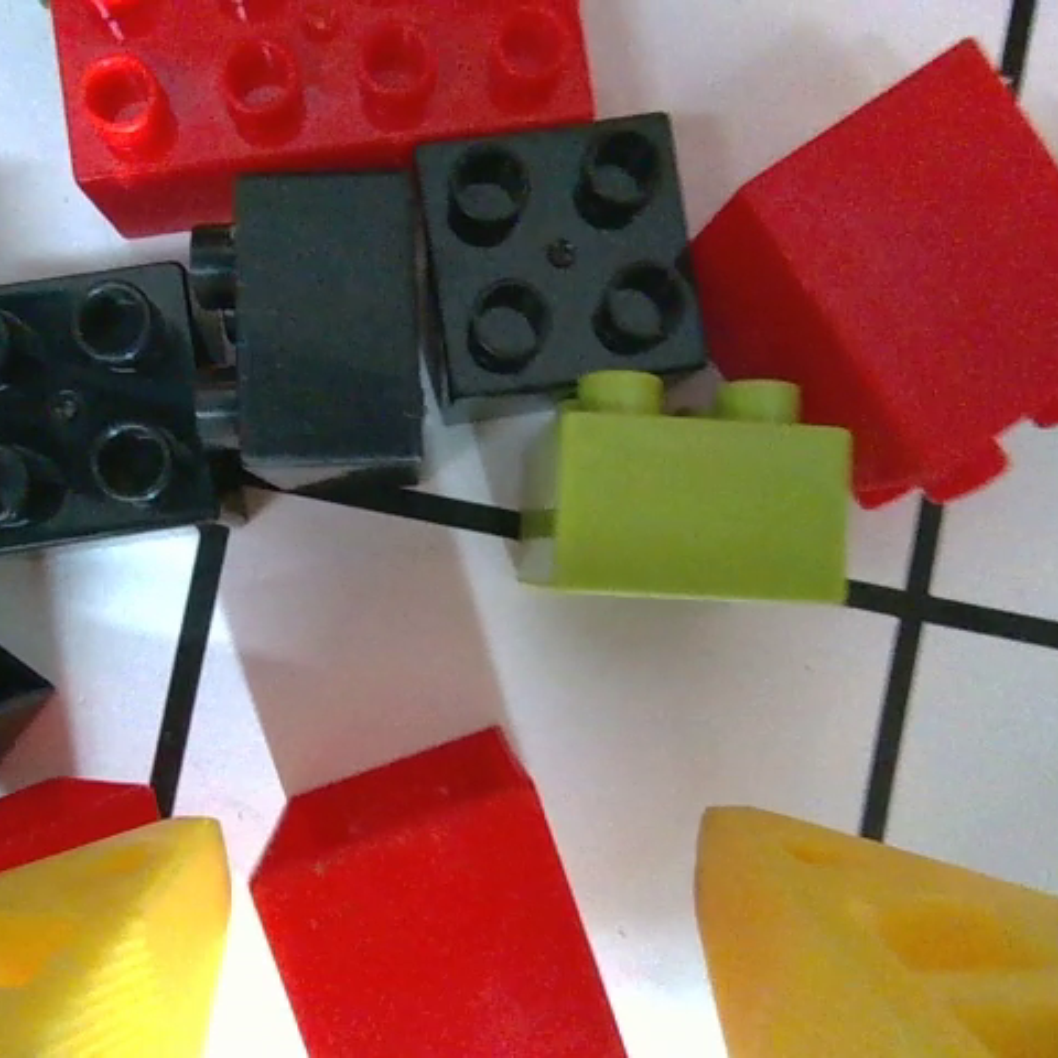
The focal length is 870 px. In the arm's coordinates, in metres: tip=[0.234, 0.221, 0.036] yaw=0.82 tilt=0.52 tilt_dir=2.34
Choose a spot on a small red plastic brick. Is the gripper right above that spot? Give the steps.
Small red plastic brick: at (395, 926)
Where the gripper would land: (457, 859)
Error right in the image ≈ -0.007 m
Error up in the image ≈ -0.006 m
Image right, in the arm's axes = (cos(yaw), sin(yaw)) = (cos(0.82), sin(0.82)) = (0.682, 0.731)
Image up, in the arm's axes = (-sin(yaw), cos(yaw)) = (-0.731, 0.682)
Move = error right · image right + error up · image up = -0.007 · (0.682, 0.731) + (-0.006) · (-0.731, 0.682) = (0.000, -0.009) m
New position = tip + move = (0.234, 0.221) + (0.000, -0.009) = (0.234, 0.212) m
Length of the move = √(0.000² + (-0.009)²) = 0.009 m
Lined up (within 0.02 m)? 0.009 < 0.02, so yes
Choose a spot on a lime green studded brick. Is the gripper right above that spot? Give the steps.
Lime green studded brick: at (682, 497)
Where the gripper would land: (457, 859)
Error right in the image ≈ 0.024 m
Error up in the image ≈ 0.037 m
Image right, in the arm's axes = (cos(yaw), sin(yaw)) = (cos(0.82), sin(0.82)) = (0.682, 0.731)
Image up, in the arm's axes = (-sin(yaw), cos(yaw)) = (-0.731, 0.682)
Move = error right · image right + error up · image up = 0.024 · (0.682, 0.731) + 0.037 · (-0.731, 0.682) = (-0.011, 0.043) m
New position = tip + move = (0.234, 0.221) + (-0.011, 0.043) = (0.223, 0.264) m
Length of the move = √((-0.011)² + 0.043²) = 0.044 m
Lined up (within 0.02 m)? 0.044 ≥ 0.02, so no
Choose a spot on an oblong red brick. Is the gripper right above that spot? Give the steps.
Oblong red brick: at (329, 89)
Where the gripper would land: (457, 859)
Error right in the image ≈ -0.014 m
Error up in the image ≈ 0.088 m
Image right, in the arm's axes = (cos(yaw), sin(yaw)) = (cos(0.82), sin(0.82)) = (0.682, 0.731)
Image up, in the arm's axes = (-sin(yaw), cos(yaw)) = (-0.731, 0.682)
Move = error right · image right + error up · image up = -0.014 · (0.682, 0.731) + 0.088 · (-0.731, 0.682) = (-0.074, 0.050) m
New position = tip + move = (0.234, 0.221) + (-0.074, 0.050) = (0.160, 0.271) m
Length of the move = √((-0.074)² + 0.050²) = 0.089 m
Lined up (within 0.02 m)? 0.089 ≥ 0.02, so no
